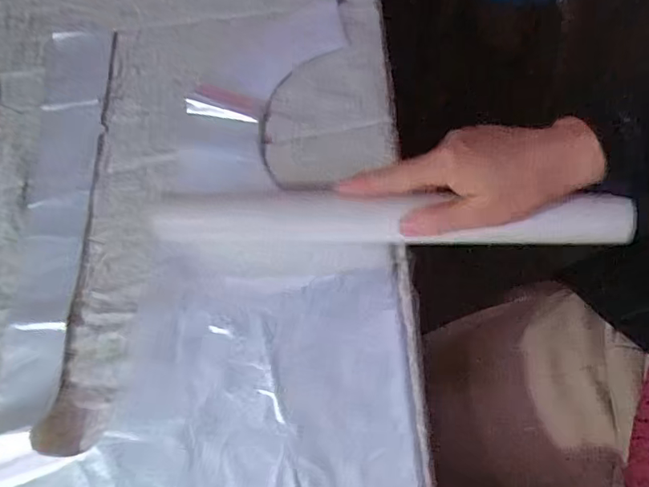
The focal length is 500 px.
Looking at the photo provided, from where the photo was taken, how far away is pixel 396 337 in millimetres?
372

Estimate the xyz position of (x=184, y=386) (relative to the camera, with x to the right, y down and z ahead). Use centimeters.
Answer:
(-10.0, 10.6, 38.4)

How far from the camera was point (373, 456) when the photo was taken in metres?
0.34

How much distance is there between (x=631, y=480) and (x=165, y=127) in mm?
488

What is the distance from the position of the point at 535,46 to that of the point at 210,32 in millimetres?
696

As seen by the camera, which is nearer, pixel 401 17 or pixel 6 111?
pixel 6 111

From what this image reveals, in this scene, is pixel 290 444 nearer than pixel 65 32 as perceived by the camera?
Yes

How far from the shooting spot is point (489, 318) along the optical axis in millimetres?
488

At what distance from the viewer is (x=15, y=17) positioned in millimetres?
580

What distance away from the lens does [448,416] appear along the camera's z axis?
0.43 meters

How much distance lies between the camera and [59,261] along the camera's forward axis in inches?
17.82

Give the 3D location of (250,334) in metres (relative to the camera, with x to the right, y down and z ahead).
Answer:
(-0.054, 0.070, 0.392)

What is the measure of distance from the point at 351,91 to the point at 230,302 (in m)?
0.23

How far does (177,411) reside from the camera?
0.38m

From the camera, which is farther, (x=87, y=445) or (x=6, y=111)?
(x=6, y=111)

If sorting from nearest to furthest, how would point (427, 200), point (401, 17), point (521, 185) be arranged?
1. point (521, 185)
2. point (427, 200)
3. point (401, 17)

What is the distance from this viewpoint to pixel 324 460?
345mm

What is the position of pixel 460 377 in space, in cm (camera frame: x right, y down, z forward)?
(12.9, 12.8, 45.3)

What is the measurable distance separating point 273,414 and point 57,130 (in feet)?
1.11

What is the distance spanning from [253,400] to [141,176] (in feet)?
0.76

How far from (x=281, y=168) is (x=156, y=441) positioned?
0.24 m

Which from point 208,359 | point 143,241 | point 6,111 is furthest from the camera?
point 6,111

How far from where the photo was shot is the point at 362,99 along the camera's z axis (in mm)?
478
